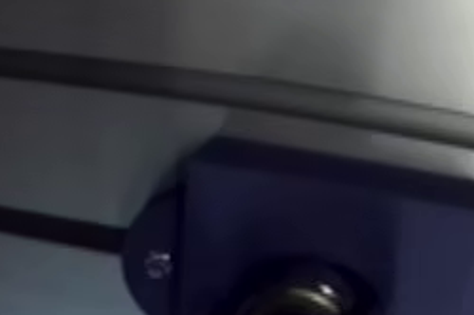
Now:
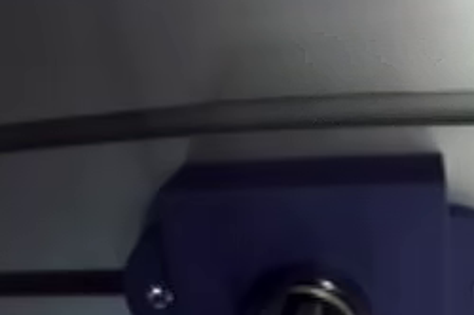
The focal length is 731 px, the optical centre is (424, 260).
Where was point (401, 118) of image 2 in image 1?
[447, 138]
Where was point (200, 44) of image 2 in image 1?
[260, 16]
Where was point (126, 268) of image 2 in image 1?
[129, 228]
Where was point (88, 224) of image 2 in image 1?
[96, 175]
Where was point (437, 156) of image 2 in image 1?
out of view
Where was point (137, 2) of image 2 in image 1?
out of view
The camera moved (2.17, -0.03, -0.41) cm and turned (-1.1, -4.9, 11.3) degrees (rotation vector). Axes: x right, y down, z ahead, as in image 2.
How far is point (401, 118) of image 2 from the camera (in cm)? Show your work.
In image 1: (447, 138)
Lens distortion: small
Without the rotation = (447, 138) rotated by (1.1, 4.9, -11.3) degrees = (484, 115)
Shift in x = 484 − 401 = 83 px
Pixels from centre = 484 − 424 = 60 px
Depth = (focal length × move right − pixels from centre × move ahead) ÷ shift = (731 × 2.17 − 60 × (-0.41)) ÷ 83 = (1586.27 − (-24.6)) ÷ 83 = 1610.87 ÷ 83 = 19.4 cm
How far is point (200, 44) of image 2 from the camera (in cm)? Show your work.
In image 1: (260, 16)
Lens distortion: too large to triangulate
Depth by eye ≈ 18.5 cm
